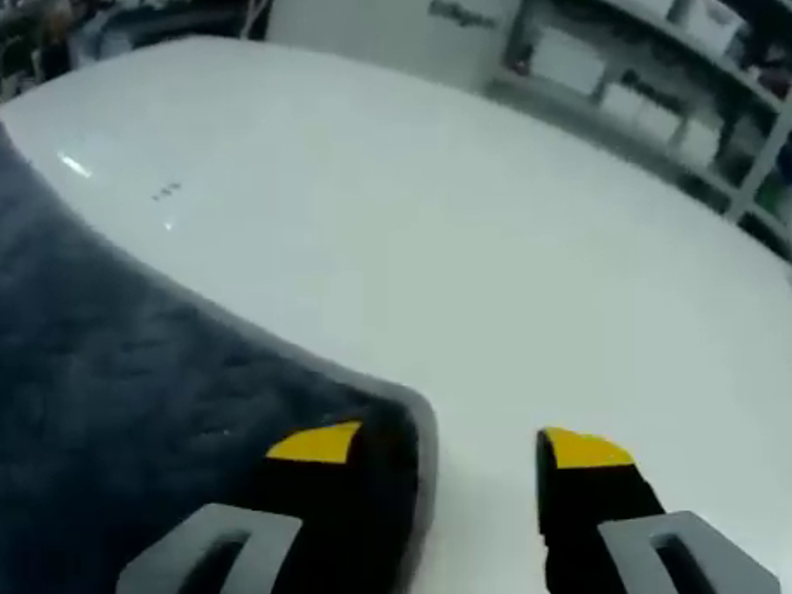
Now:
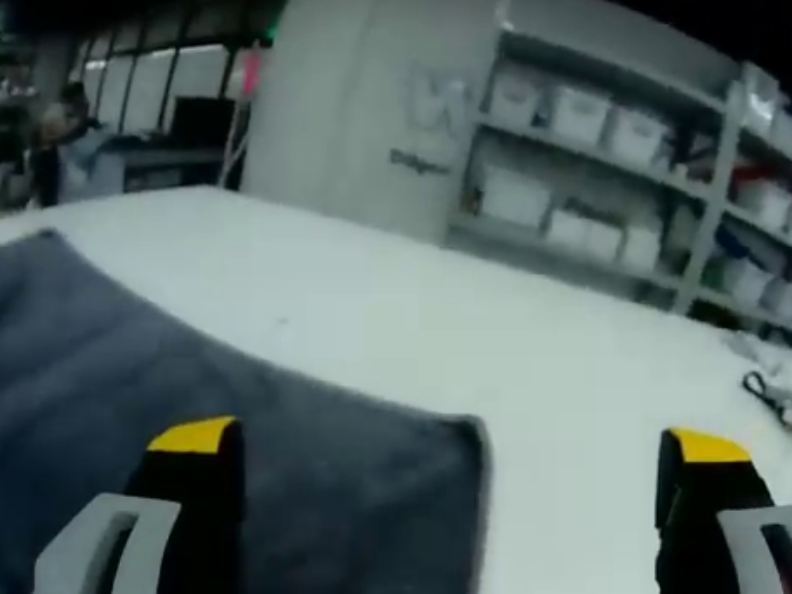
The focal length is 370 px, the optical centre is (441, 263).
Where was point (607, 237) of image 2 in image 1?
[664, 120]
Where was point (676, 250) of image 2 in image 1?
[735, 155]
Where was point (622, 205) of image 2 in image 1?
[685, 94]
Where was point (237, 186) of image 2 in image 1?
[261, 36]
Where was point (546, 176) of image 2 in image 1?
[604, 46]
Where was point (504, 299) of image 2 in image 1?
[540, 163]
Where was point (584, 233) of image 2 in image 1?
[640, 111]
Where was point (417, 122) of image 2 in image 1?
out of view
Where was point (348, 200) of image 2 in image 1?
[382, 50]
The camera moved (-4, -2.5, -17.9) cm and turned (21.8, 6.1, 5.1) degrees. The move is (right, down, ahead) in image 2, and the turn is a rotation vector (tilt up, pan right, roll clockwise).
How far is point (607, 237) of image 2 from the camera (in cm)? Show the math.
Same point in image 1: (664, 120)
Lens distortion: too large to triangulate
Depth by eye ≈ 213.9 cm
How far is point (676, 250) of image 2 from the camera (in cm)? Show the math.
Same point in image 1: (735, 155)
Lens distortion: too large to triangulate
Depth by eye ≈ 236.1 cm
